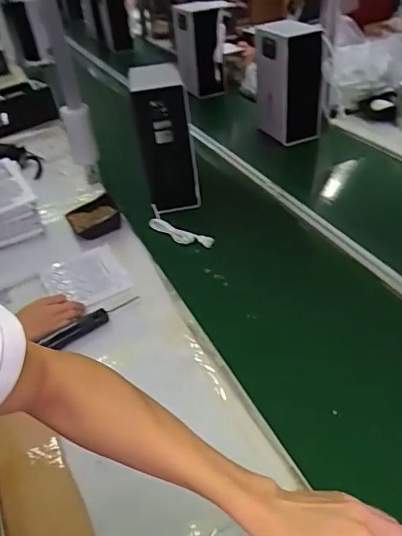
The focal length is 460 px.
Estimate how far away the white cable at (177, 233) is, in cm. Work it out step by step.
Endpoints: (148, 223), (212, 246)
Physical size ≈ 18.1 cm
Size in pixels = √((212 - 148)² + (246 - 223)²) = 68 px
Depth = focal length · physical size / size in pixels = 460 · 18.1 / 68 = 122.4 cm
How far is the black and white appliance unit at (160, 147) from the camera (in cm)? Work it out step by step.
Endpoints: (152, 64), (177, 211)
Physical size ≈ 41.9 cm
Size in pixels = √((177 - 152)² + (211 - 64)²) = 149 px
Depth = focal length · physical size / size in pixels = 460 · 41.9 / 149 = 129.4 cm
